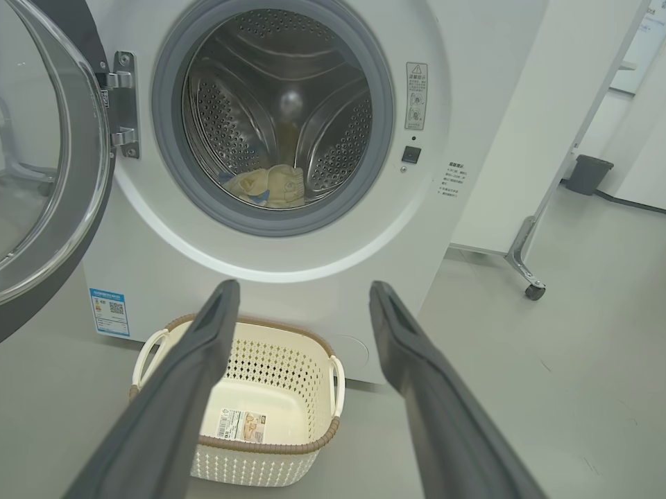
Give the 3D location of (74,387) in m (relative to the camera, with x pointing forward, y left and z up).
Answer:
(0.554, 0.457, -0.247)

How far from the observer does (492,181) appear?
1187mm

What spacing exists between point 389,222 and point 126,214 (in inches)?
16.07

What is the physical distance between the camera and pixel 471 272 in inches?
50.46

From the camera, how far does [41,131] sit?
0.297 meters

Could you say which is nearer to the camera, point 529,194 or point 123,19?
point 123,19

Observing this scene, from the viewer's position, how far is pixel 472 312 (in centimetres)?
104.5

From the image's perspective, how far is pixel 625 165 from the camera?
3.188m

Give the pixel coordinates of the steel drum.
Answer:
[275,104]

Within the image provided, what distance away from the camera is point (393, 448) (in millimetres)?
597

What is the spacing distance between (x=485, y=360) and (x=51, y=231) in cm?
90.8

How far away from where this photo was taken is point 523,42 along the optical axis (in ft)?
1.297

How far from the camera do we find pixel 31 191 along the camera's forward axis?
12.14 inches

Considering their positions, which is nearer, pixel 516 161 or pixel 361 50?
pixel 361 50

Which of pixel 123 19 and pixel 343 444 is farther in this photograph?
pixel 343 444

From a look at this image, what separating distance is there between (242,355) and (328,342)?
0.162 m

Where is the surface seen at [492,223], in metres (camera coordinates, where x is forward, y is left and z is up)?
(1.267, -0.574, 0.094)

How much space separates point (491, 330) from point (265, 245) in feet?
2.428
